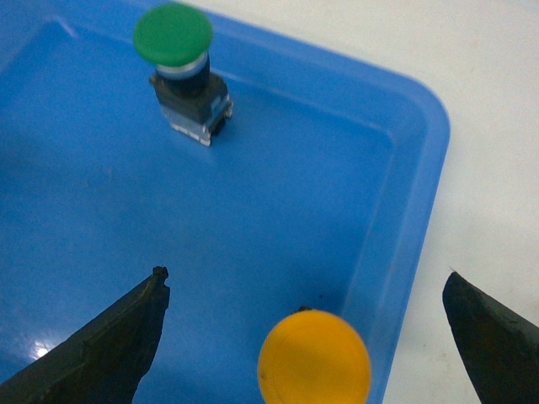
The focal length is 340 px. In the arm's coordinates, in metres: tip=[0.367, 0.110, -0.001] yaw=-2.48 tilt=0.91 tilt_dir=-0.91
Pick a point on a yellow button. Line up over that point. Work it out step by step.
Yellow button: at (312, 358)
Going straight down, the gripper lands at: (301, 299)
Error right in the image ≈ 0.004 m
Error up in the image ≈ -0.019 m
Image right, in the arm's axes = (cos(yaw), sin(yaw)) = (cos(-2.48), sin(-2.48)) = (-0.789, -0.614)
Image up, in the arm's axes = (-sin(yaw), cos(yaw)) = (0.614, -0.789)
Move = error right * image right + error up * image up = 0.004 * (-0.789, -0.614) + (-0.019) * (0.614, -0.789) = (-0.015, 0.013) m
New position = tip + move = (0.367, 0.110) + (-0.015, 0.013) = (0.352, 0.123) m
Distance to move = sqrt((-0.015)^2 + 0.013^2) = 0.01985 m
Lined up before the move (within 0.02 m)? 0.01985 < 0.02, so yes
